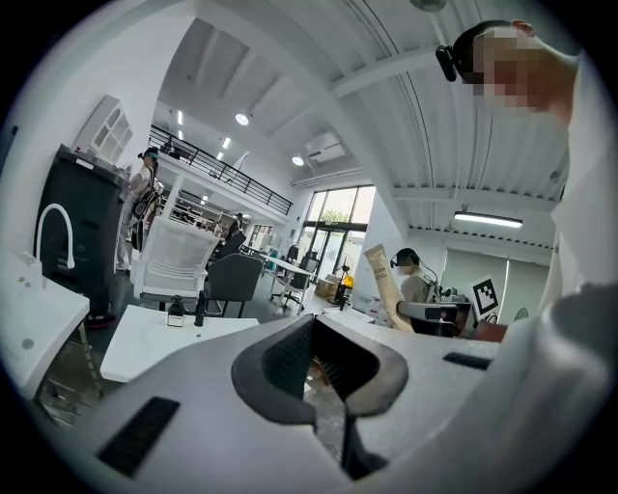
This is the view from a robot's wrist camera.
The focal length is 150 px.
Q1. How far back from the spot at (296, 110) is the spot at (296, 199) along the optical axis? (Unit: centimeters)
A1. 324 cm.

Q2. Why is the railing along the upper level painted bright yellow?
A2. The railing is not yellow; it is black.

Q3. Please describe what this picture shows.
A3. The picture is a fisheye view past a gripper's dark jaws into a bright, white, high-ceilinged workspace with tables, chairs and several people.

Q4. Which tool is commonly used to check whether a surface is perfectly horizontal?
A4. A spirit level.

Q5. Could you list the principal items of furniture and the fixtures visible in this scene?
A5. Chairs, tables, a curved white faucet, ceiling lights and a railing.

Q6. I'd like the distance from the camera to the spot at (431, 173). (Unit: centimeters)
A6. 155 cm.

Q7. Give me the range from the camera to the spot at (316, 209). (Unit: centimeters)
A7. 628 cm.

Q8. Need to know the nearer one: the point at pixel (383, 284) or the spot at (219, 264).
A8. The point at pixel (383, 284).

